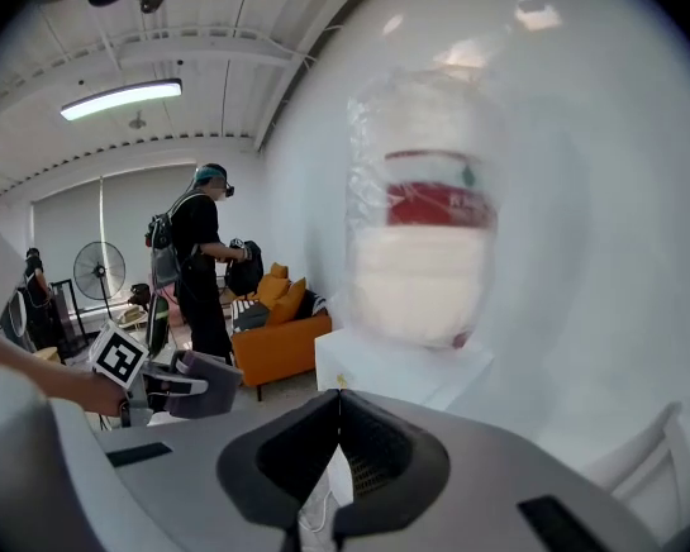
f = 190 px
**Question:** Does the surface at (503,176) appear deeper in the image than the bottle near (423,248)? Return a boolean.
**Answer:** True

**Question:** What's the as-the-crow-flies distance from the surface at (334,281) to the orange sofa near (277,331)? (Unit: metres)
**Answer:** 0.485 metres

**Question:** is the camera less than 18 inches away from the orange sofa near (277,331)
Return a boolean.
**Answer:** False

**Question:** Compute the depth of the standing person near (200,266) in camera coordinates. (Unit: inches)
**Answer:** 37.6 inches

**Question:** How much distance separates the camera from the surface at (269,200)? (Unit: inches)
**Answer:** 97.6 inches

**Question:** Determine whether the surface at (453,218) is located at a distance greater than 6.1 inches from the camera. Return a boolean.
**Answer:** True

